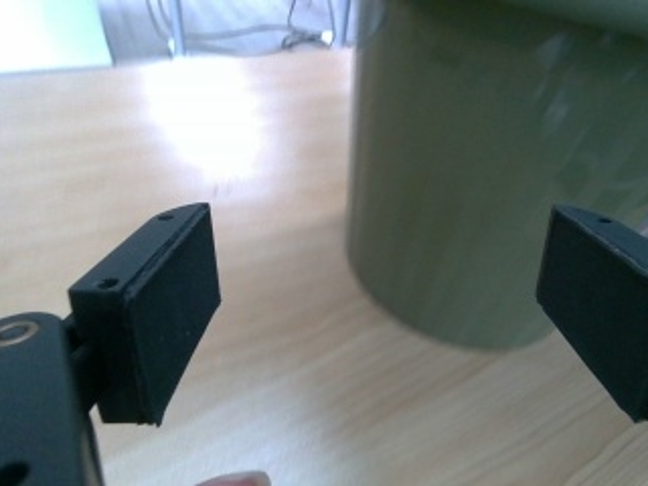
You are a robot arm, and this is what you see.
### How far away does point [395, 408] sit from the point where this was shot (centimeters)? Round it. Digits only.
23

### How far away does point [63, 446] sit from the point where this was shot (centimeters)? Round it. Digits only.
5

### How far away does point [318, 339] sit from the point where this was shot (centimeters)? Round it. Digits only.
26

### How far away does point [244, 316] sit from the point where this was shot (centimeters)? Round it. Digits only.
26

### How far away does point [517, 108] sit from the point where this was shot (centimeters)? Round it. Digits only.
15

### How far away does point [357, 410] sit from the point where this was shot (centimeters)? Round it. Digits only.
23

